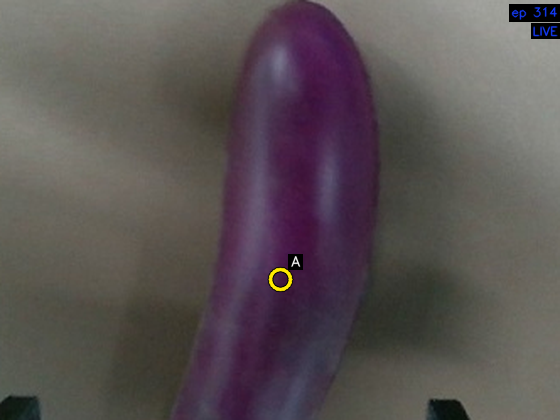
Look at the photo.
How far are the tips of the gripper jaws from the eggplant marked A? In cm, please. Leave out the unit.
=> 3.8
